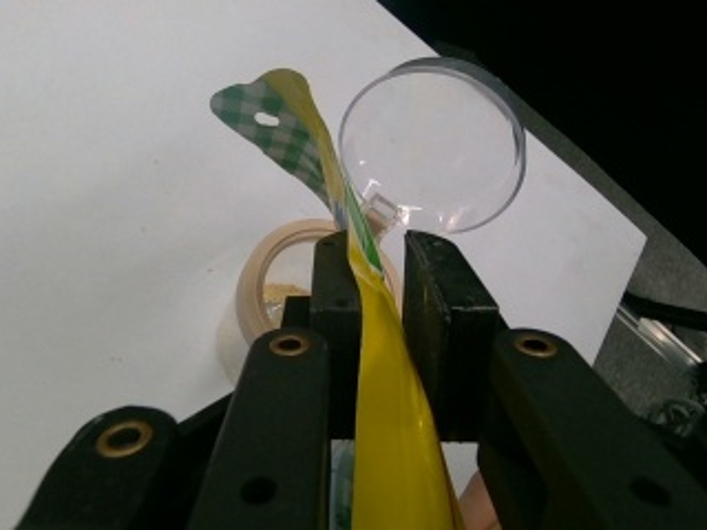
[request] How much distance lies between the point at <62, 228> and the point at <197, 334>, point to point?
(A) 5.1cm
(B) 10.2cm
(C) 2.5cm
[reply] B
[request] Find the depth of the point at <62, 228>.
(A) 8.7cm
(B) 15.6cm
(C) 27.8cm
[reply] C
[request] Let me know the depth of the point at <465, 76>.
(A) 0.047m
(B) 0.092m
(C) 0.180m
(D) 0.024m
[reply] C
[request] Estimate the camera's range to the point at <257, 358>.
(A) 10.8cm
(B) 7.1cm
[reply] B
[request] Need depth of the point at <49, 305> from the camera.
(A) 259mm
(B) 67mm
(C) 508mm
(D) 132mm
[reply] A
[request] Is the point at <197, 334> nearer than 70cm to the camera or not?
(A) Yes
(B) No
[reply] A
